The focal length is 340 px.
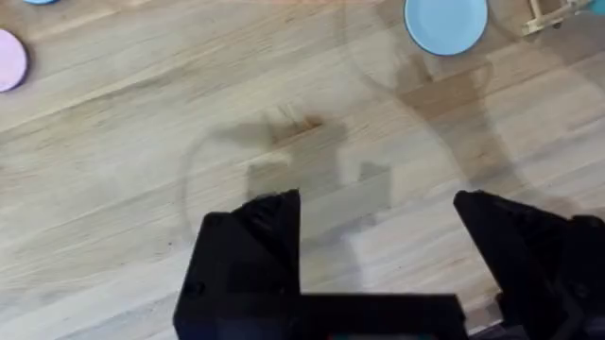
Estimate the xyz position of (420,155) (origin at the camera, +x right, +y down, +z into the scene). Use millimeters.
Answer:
(168, -25, 480)

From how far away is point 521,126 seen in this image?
1.604 ft

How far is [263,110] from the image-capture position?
463mm

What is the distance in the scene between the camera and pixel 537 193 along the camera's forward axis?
0.494 m

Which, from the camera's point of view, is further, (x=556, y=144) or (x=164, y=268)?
(x=556, y=144)

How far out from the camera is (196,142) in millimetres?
458

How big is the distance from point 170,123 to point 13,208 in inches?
9.02

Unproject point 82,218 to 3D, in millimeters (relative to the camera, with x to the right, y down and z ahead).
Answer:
(-285, 59, 452)

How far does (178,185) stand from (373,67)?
0.309m

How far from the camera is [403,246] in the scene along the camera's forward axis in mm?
483

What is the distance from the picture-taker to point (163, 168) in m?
0.456

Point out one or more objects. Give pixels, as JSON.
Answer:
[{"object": "pink saucer", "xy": [9, 61]}]

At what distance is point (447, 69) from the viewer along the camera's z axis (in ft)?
1.569

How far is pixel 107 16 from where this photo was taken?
0.444 m

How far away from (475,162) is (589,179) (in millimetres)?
175

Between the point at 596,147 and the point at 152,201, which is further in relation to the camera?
the point at 596,147

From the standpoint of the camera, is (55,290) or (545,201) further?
(545,201)

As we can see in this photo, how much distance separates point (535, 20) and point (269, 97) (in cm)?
37.6
